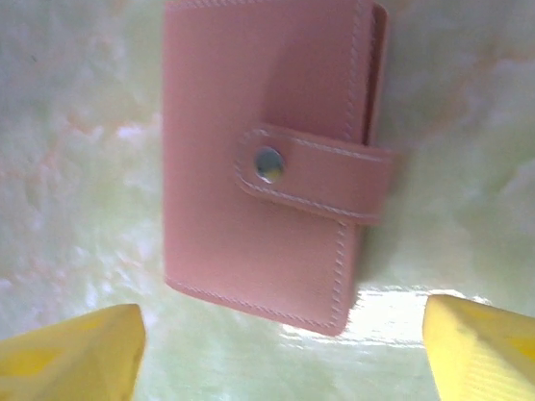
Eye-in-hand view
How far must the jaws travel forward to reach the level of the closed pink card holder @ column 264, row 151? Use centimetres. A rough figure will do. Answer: About 3 cm along the axis.
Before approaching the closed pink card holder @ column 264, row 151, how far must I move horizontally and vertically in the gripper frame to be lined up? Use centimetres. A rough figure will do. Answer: Move 1 cm left and 3 cm up.
